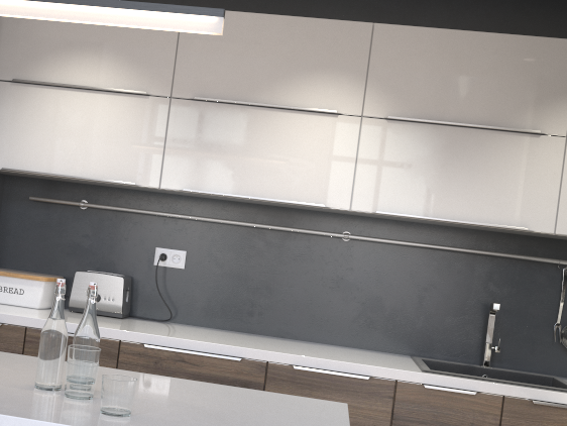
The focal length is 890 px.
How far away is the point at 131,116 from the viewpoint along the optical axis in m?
3.88

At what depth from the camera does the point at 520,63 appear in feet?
12.5

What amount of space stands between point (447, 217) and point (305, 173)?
614 mm

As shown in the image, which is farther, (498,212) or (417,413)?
(498,212)

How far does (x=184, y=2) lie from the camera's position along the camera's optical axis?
4219mm

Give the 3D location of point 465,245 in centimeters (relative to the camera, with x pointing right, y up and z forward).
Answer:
(81, -15, 410)

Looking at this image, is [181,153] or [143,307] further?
[143,307]

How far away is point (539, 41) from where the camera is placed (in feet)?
12.5

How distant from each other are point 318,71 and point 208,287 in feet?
3.63

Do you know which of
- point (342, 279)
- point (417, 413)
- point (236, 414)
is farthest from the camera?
point (342, 279)

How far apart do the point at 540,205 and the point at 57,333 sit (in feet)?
7.69

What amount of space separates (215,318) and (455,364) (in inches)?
42.7

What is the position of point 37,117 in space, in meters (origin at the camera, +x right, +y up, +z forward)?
(-1.09, 0.43, 3.90)

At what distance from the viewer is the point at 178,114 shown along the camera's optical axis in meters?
3.87

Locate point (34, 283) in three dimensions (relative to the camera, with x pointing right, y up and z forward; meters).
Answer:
(-1.12, -0.31, 3.93)

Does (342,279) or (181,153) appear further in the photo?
(342,279)

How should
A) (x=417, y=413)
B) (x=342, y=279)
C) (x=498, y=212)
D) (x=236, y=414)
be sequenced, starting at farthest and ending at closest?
(x=342, y=279) → (x=498, y=212) → (x=417, y=413) → (x=236, y=414)

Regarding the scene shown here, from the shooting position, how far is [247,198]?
382 cm

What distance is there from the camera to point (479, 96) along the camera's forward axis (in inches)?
150

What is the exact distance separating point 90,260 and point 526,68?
2104mm

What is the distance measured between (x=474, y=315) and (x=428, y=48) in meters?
1.19

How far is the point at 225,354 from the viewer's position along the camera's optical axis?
353cm

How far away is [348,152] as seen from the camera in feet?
12.5
